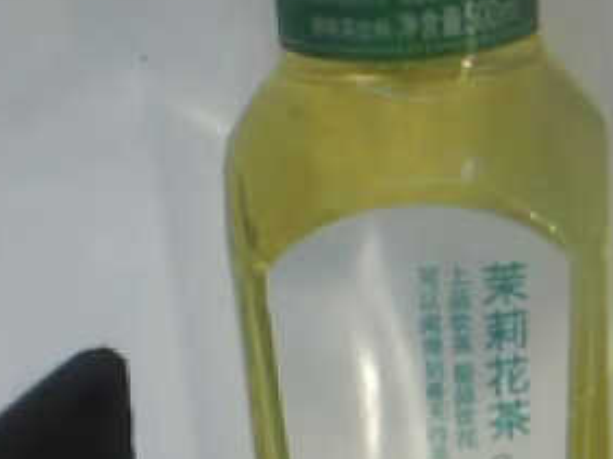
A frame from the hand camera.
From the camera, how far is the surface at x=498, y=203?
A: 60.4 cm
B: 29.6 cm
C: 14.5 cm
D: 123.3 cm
C
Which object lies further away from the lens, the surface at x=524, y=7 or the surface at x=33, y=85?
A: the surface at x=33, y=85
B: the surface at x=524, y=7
A
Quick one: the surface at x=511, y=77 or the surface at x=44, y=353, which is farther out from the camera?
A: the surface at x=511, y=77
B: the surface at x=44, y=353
B
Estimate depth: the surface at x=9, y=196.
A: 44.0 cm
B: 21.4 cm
B
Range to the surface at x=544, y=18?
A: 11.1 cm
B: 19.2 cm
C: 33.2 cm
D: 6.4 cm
B
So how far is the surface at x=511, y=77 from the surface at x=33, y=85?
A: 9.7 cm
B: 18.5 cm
A
